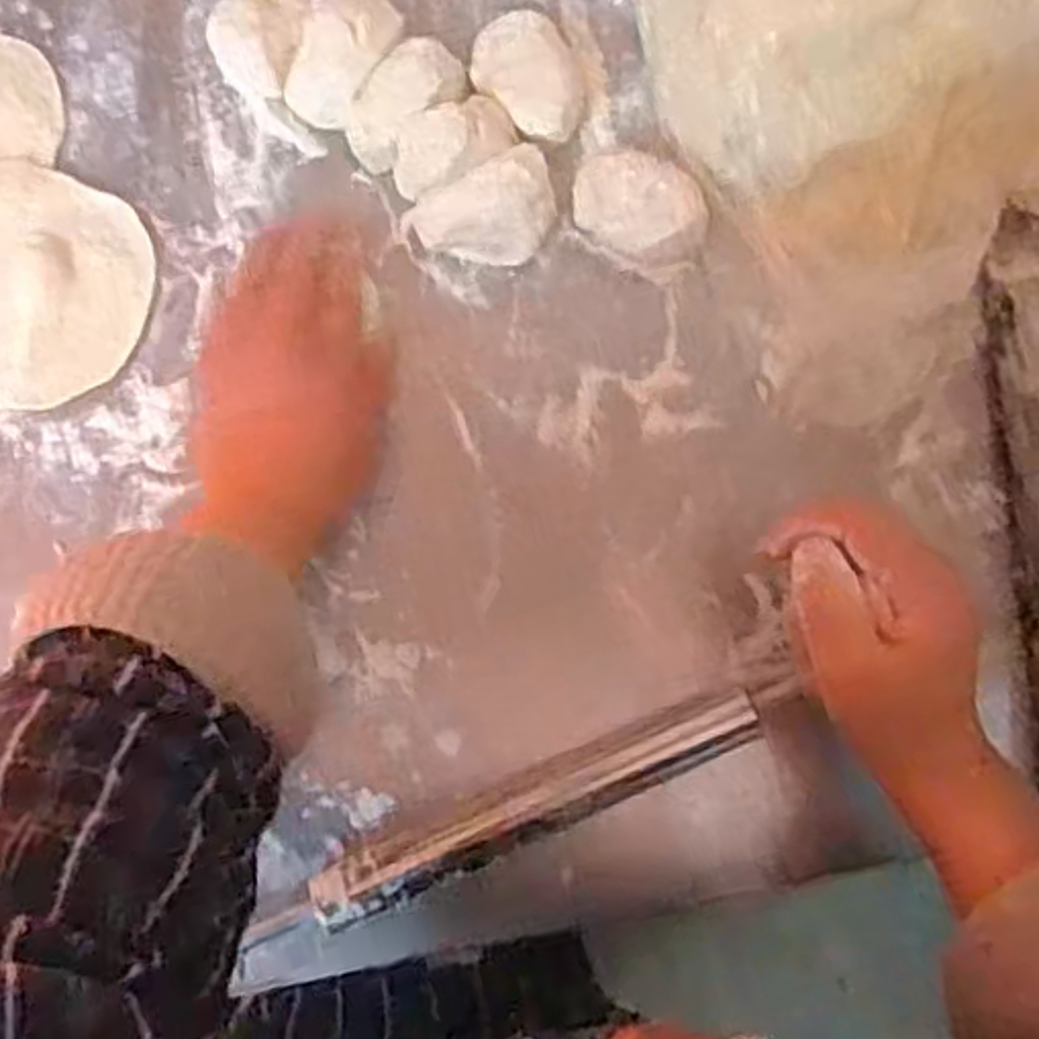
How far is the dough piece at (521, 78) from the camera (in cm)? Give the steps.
Opposite edges: (483, 27), (582, 124)
Actual size ≈ 6.6 cm
Size in the image = √((582 − 483)² + (124 − 27)²) = 139 px
Focal length ≈ 1150 px
Depth = focal length × actual size ÷ size in the image = 1150 × 6.6 ÷ 139 = 54.6 cm
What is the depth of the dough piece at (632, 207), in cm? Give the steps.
Opposite edges: (571, 207), (708, 207)
Actual size ≈ 6.4 cm
Size in the image = 708 − 571 = 137 px
Depth = focal length × actual size ÷ size in the image = 1150 × 6.4 ÷ 137 = 53.7 cm
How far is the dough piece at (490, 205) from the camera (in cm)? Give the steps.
Opposite edges: (407, 234), (545, 159)
Actual size ≈ 7.3 cm
Size in the image = √((545 − 407)² + (234 − 159)²) = 157 px
Depth = focal length × actual size ÷ size in the image = 1150 × 7.3 ÷ 157 = 53.5 cm
